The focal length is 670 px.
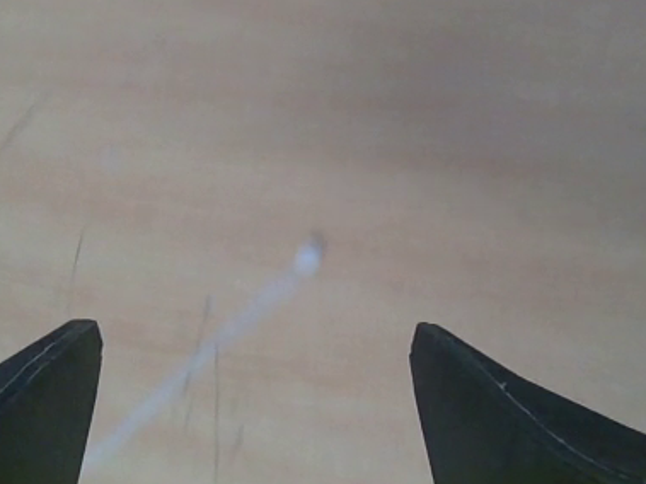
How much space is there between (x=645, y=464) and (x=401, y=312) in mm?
151

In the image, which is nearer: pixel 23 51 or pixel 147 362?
pixel 147 362

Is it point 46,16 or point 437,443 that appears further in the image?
point 46,16

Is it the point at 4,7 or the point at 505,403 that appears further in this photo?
the point at 4,7

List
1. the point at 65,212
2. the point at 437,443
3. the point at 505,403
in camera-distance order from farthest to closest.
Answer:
the point at 65,212
the point at 437,443
the point at 505,403

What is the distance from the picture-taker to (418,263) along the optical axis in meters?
0.227

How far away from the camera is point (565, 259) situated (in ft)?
0.713

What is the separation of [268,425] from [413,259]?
77mm

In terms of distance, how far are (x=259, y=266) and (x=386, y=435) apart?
7.3 cm

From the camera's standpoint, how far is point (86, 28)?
10.50 inches

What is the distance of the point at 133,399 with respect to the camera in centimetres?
24.6

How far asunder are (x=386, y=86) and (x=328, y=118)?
0.075 feet

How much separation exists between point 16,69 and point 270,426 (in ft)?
0.592

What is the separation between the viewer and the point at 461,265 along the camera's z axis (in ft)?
0.736

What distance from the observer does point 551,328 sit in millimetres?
216

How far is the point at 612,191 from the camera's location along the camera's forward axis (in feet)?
0.709

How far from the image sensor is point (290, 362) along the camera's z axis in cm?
23.4

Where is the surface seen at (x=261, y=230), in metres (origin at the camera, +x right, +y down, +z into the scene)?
(-0.022, -0.004, 0.241)

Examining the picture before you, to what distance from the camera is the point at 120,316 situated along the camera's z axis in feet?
0.821

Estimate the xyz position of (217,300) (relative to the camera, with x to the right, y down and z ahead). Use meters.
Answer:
(-0.039, 0.021, 0.242)

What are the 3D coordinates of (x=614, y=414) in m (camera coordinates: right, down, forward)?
(0.089, 0.053, 0.209)

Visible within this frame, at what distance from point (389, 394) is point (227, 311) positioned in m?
0.064

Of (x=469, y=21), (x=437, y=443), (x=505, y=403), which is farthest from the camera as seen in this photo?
(x=469, y=21)
